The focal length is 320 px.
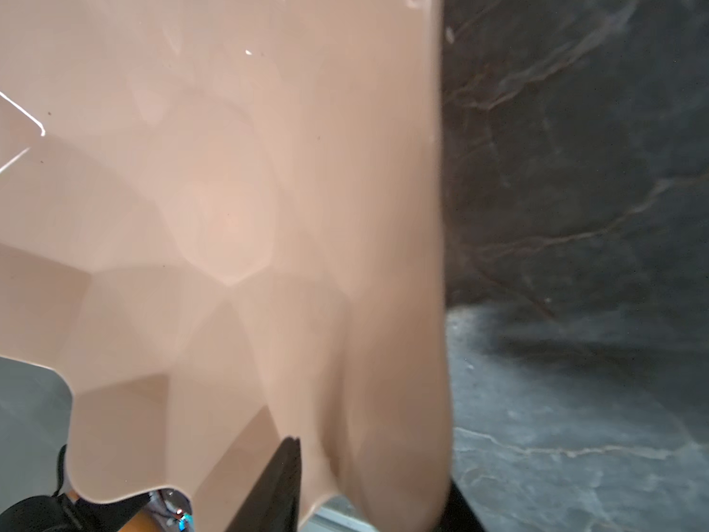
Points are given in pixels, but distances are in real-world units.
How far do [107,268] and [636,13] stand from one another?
0.225 m

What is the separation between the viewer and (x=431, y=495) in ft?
0.220

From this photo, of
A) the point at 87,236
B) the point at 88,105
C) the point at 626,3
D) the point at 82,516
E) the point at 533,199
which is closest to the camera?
the point at 626,3

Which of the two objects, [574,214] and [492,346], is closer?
[574,214]

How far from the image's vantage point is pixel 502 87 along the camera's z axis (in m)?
0.083

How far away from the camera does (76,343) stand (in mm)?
165

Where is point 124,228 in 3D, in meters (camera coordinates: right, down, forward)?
(-0.119, -0.018, 0.167)

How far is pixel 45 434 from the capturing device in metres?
0.558

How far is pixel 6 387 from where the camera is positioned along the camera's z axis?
21.05 inches

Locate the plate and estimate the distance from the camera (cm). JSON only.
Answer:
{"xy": [215, 206], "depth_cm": 13.8}

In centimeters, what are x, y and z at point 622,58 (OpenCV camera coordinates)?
(5.9, -4.2, 7.0)

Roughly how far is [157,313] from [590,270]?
0.622 ft

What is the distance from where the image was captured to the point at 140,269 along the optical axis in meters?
0.171

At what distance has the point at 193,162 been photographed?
13.3 centimetres

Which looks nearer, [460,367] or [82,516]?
[460,367]

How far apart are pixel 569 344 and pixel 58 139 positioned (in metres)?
0.226

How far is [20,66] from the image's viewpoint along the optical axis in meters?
0.134

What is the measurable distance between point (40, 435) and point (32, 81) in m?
0.680
